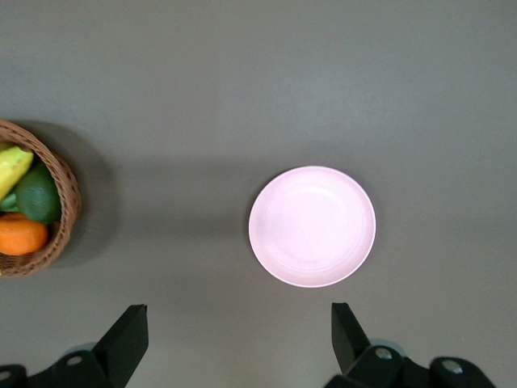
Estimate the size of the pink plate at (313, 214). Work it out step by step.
True size ≈ 19.6 cm
Edge pixels: (249, 227), (375, 227)
Apparent size = 375 − 249 = 126 px
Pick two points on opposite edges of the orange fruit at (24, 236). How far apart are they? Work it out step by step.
True size ≈ 5.5 cm
Edge pixels: (24, 217), (24, 253)
Apparent size = 253 − 217 = 36 px
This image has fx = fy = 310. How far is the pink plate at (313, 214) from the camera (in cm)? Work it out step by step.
Depth = focal length × true size / apparent size = 310 × 19.6 / 126 = 48.2 cm
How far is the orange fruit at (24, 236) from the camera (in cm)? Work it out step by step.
Depth = focal length × true size / apparent size = 310 × 5.5 / 36 = 47.4 cm
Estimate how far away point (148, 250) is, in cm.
53.4
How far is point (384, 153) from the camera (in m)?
0.483
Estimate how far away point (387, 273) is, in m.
0.522
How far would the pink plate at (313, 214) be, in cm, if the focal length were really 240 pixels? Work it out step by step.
Depth = focal length × true size / apparent size = 240 × 19.6 / 126 = 37.3 cm
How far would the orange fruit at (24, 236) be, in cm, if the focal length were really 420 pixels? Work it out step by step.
Depth = focal length × true size / apparent size = 420 × 5.5 / 36 = 64.2 cm
